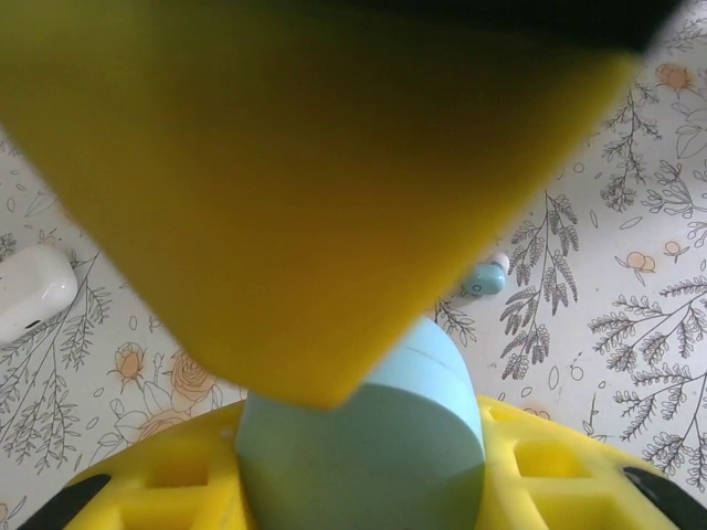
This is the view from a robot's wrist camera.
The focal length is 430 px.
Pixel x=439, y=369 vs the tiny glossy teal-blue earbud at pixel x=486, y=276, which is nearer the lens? Pixel x=439, y=369.
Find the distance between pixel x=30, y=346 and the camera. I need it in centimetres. 24.4 cm.
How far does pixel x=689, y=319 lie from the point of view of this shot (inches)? 8.2 in.
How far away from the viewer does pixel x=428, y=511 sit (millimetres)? 61 mm.
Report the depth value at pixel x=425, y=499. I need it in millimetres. 60 mm.
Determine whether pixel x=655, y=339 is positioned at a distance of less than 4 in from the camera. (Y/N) N.
